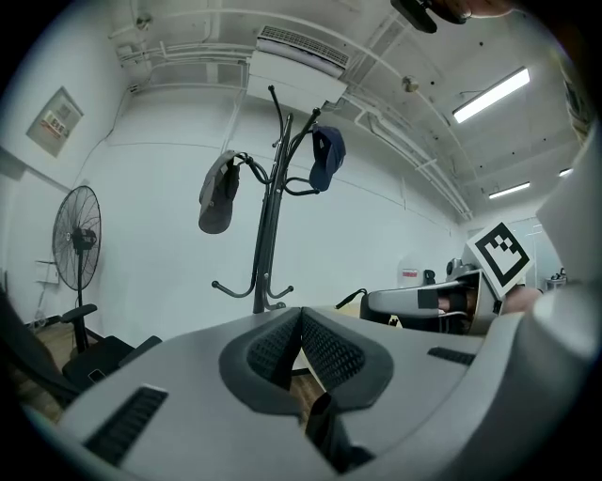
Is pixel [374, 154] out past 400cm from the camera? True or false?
false

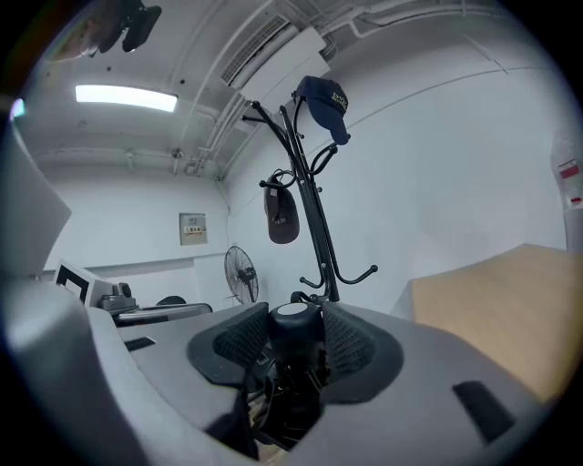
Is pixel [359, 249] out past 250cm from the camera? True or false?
false

